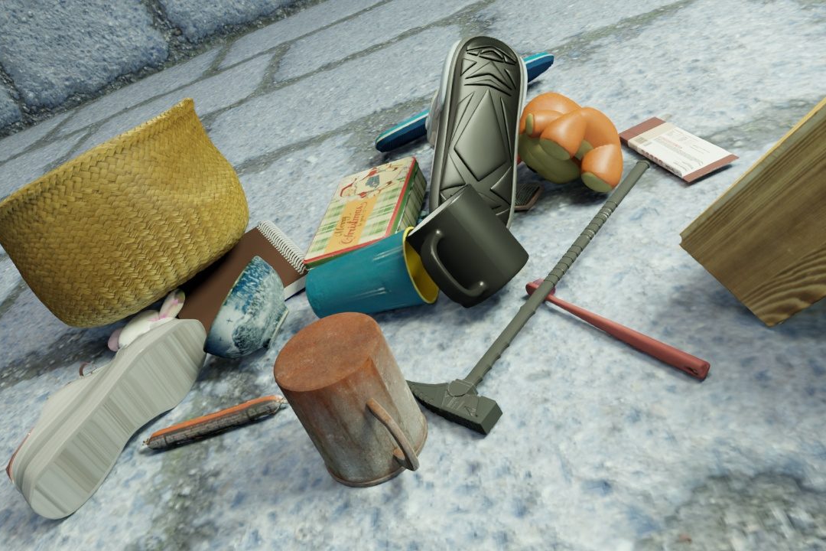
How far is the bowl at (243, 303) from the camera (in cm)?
74.1
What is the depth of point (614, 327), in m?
0.561
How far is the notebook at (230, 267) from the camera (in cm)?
89.7
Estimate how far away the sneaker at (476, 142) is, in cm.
78.9
